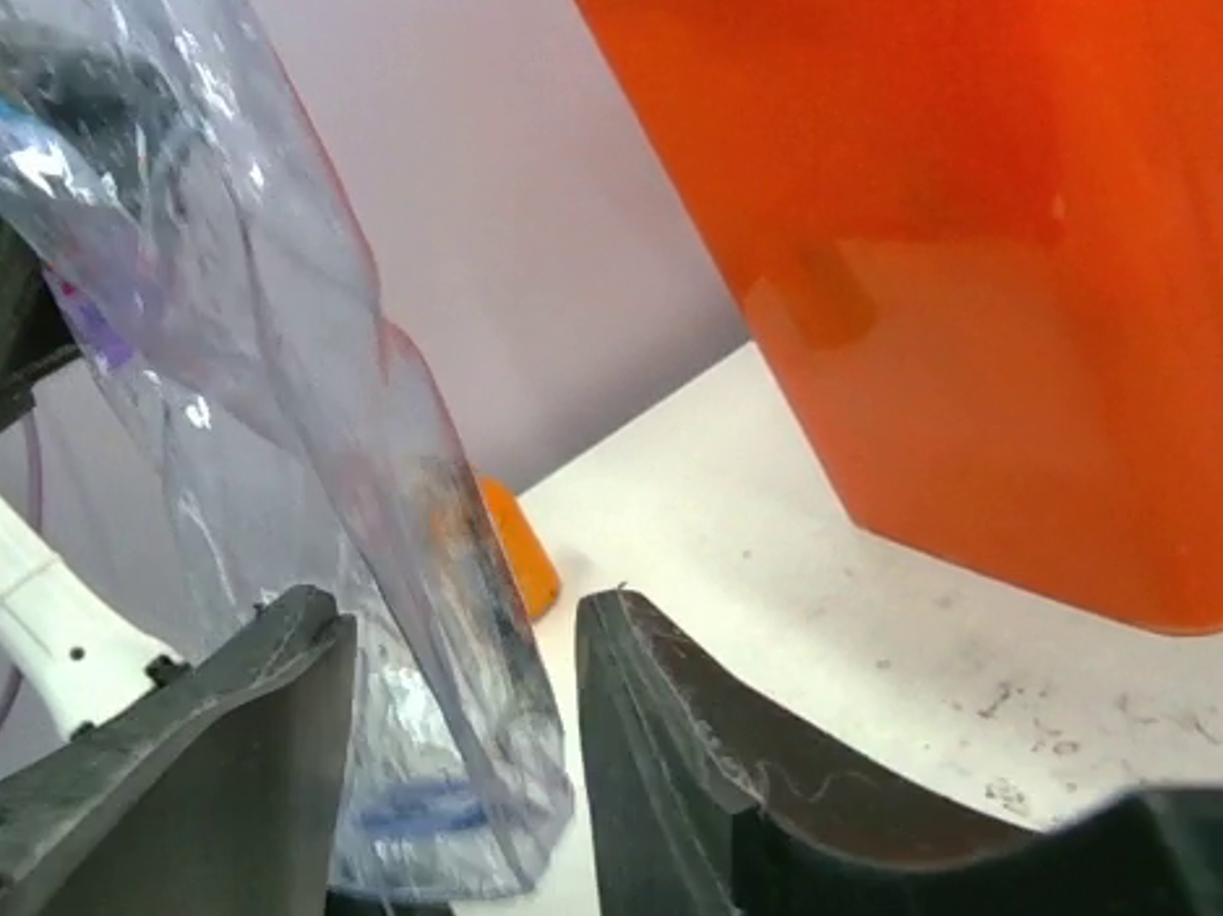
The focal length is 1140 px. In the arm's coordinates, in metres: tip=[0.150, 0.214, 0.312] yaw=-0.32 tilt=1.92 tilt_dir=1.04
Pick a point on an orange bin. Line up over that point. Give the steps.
Orange bin: at (1057, 90)
Going straight down, the gripper lands: below the image
Gap right in the image ≈ 0.175 m
Gap up in the image ≈ 0.241 m
Image right, in the arm's axes = (cos(yaw), sin(yaw)) = (cos(-0.32), sin(-0.32)) = (0.949, -0.315)
Image up, in the arm's axes = (-sin(yaw), cos(yaw)) = (0.315, 0.949)
Move = gap right × image right + gap up × image up = 0.175 × (0.949, -0.315) + 0.241 × (0.315, 0.949) = (0.242, 0.174) m
Goal = tip + move = (0.150, 0.214) + (0.242, 0.174) = (0.392, 0.388) m
Distance to move = √(0.242² + 0.174²) = 0.298 m
Already lined up (within 0.02 m)? 0.298 ≥ 0.02, so no
